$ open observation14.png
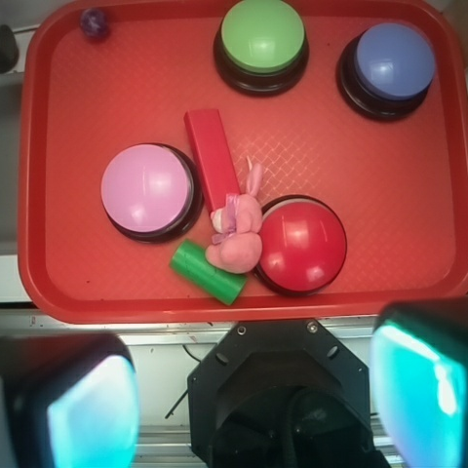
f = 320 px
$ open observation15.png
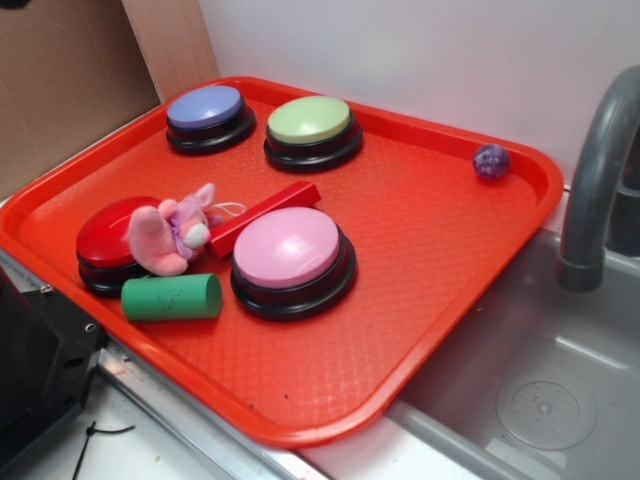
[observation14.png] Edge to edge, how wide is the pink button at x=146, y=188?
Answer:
7.6 cm
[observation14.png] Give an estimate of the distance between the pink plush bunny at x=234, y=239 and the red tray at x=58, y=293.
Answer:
17.2 cm
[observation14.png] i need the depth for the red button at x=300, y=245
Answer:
25.1 cm
